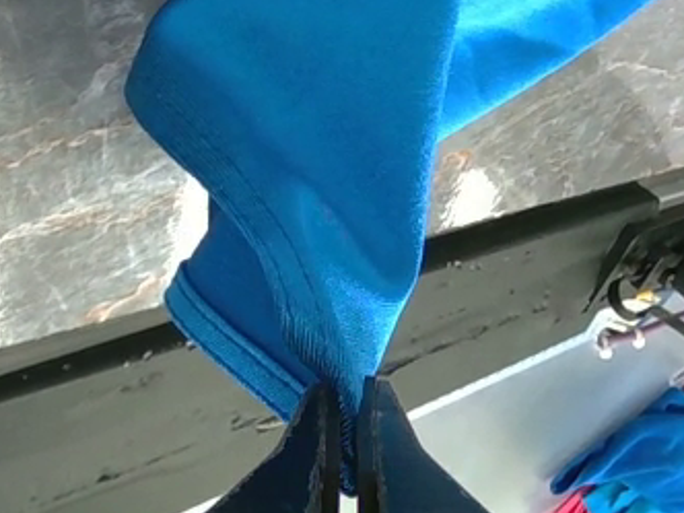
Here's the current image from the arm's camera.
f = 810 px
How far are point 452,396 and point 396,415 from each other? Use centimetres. 35.9 centimetres
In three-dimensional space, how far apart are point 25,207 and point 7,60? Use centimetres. 4.2 centimetres
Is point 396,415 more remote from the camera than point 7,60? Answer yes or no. no
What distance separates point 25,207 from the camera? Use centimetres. 20.4 centimetres
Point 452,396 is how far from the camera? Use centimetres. 47.4 centimetres
